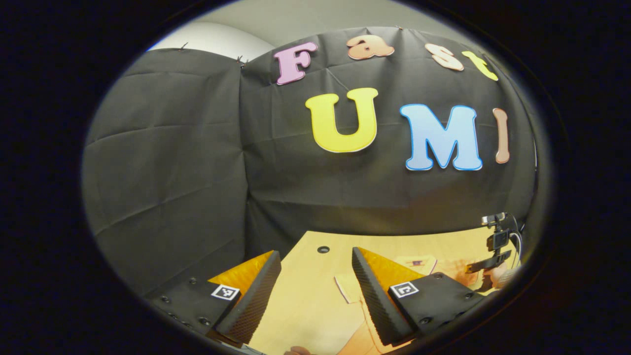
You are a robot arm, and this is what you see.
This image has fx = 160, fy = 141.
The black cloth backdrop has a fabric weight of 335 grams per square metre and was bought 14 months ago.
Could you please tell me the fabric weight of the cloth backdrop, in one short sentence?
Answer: The cloth backdrop has a fabric weight of 335 grams per square metre.
Which one is closer to the lens, the table at (305, 295) or the surface at (400, 232), in this image? Return JSON.
Answer: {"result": "table at (305, 295)"}
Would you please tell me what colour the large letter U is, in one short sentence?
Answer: The large letter U is yellow.
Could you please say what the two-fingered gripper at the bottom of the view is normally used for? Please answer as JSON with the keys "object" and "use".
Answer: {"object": "gripper", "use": "grasping and holding objects"}
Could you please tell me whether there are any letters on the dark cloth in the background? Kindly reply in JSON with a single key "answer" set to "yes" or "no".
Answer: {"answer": "yes"}
